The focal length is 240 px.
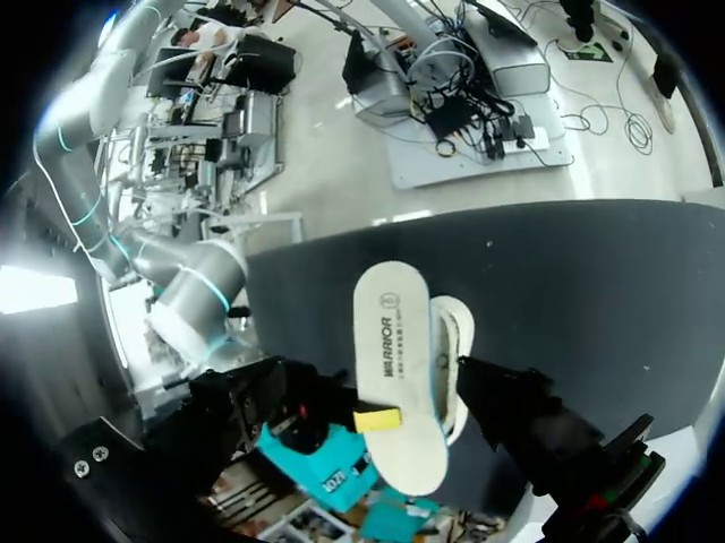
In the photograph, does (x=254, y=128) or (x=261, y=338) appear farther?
(x=254, y=128)

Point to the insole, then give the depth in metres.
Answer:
(398, 363), 0.185 metres

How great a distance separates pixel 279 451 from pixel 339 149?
58.63 inches

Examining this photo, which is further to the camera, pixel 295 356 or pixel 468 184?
pixel 468 184

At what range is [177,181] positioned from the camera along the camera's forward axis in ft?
8.34

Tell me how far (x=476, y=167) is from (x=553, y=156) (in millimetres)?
322

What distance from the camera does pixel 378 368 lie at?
0.19m

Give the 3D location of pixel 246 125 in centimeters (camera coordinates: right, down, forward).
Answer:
(-90.7, -112.9, 131.9)

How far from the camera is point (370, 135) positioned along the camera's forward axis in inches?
43.45

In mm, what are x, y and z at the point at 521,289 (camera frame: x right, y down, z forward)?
(179, 12, 243)

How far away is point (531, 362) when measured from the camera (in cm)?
24.5

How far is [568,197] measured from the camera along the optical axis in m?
0.65

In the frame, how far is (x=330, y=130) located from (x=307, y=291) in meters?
1.22

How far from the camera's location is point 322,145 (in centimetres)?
131.4

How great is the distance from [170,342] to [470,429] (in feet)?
1.52

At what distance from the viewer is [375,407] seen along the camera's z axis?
18.9cm

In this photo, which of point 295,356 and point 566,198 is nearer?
point 295,356

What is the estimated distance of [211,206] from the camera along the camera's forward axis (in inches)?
96.54
